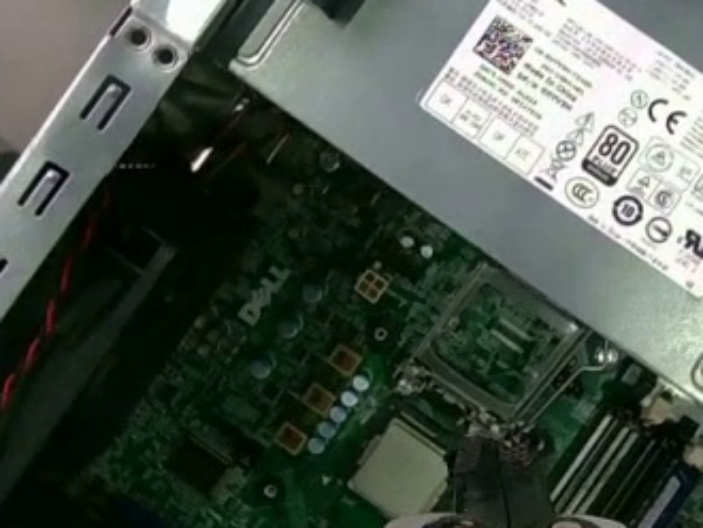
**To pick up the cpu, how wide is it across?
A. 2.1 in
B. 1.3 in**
B

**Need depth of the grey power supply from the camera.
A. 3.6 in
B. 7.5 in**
B

